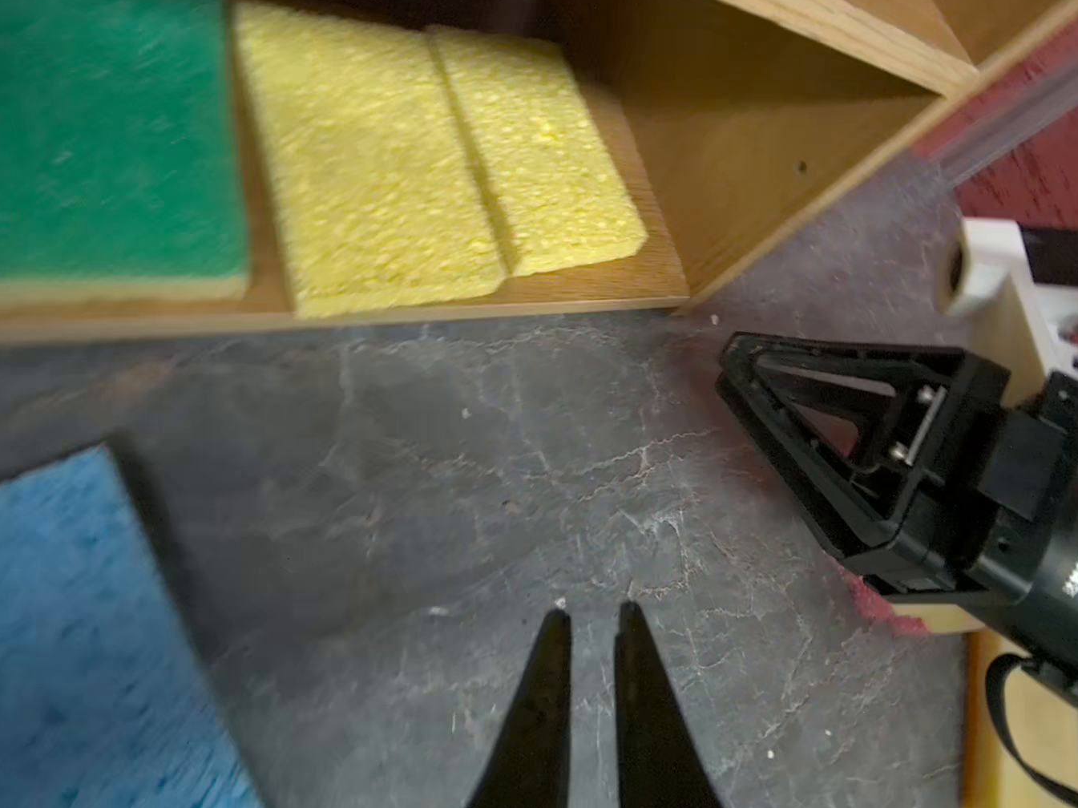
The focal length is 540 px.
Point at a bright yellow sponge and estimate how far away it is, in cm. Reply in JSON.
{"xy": [389, 238], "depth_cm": 19.8}
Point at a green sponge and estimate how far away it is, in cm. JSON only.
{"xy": [79, 178], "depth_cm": 15.2}
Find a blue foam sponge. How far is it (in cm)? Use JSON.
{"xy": [20, 688], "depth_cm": 12.6}
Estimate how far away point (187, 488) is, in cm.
16.8
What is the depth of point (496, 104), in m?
0.258
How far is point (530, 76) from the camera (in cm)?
27.8
